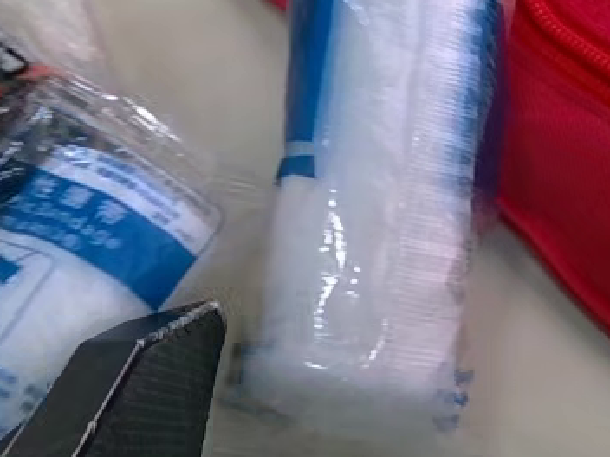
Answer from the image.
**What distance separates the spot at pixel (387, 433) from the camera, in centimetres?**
10.2 centimetres, roughly.

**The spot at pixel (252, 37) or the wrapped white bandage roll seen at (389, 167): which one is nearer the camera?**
Looks like the wrapped white bandage roll seen at (389, 167).

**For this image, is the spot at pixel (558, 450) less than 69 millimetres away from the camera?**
nope

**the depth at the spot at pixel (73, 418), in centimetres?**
Roughly 6.5 centimetres.

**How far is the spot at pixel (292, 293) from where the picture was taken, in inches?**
4.2 inches.

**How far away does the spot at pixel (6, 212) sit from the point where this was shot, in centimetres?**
10.6 centimetres from the camera.

